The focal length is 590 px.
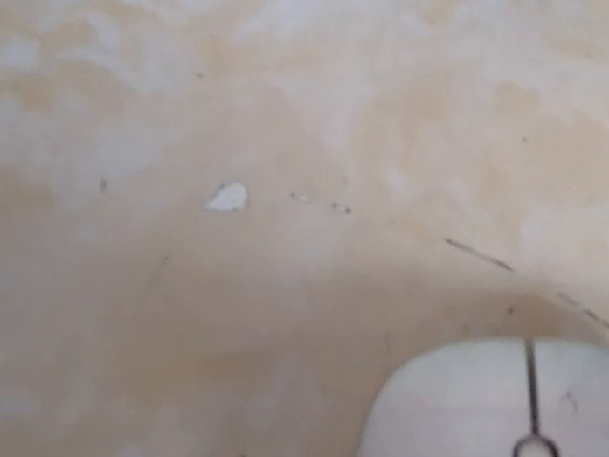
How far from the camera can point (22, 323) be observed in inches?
4.73

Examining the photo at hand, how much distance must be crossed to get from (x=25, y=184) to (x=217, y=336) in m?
0.043

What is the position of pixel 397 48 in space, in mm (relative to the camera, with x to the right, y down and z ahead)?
(19, -33, 121)

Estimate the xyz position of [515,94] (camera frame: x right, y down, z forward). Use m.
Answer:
(0.042, -0.025, 0.115)

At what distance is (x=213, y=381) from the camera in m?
0.111

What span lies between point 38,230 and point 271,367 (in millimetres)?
48

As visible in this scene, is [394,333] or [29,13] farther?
[29,13]

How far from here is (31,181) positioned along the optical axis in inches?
4.99

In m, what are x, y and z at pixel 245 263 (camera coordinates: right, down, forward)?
(-0.009, 0.006, 0.116)

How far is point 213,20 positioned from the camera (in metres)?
0.129

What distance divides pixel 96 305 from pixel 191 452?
3.0cm

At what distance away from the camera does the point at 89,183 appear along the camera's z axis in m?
0.125

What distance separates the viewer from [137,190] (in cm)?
12.3

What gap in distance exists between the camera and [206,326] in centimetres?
11.4

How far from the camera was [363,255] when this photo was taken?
11.2cm

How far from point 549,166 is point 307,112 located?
4.8 cm

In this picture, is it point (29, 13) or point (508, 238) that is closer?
point (508, 238)

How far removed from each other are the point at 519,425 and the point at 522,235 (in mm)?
39

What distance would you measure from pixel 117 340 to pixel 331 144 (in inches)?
1.99

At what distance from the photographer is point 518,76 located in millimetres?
116
